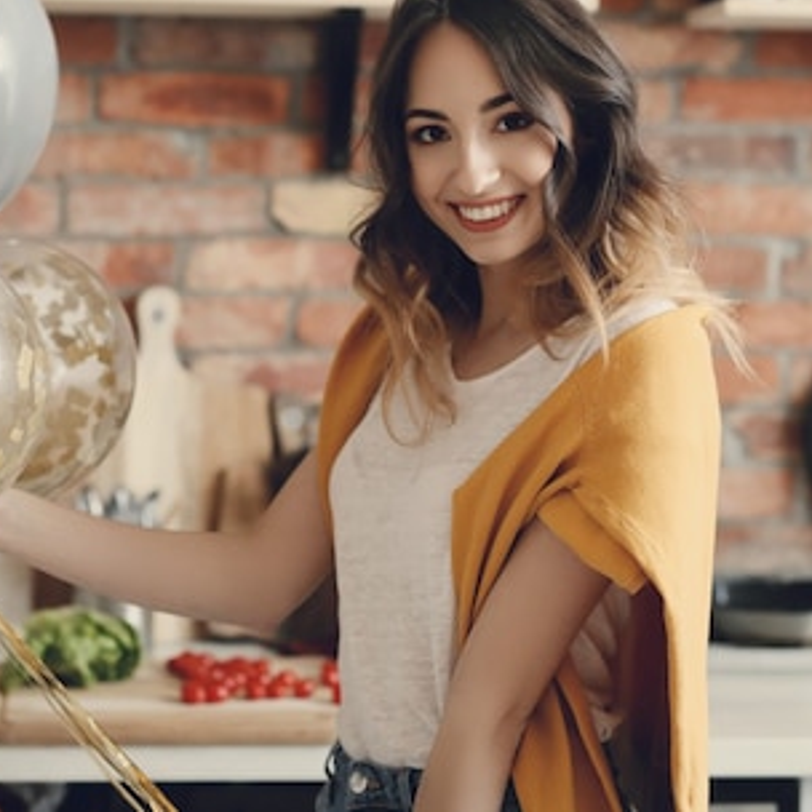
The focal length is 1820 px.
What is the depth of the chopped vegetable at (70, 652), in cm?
222.7
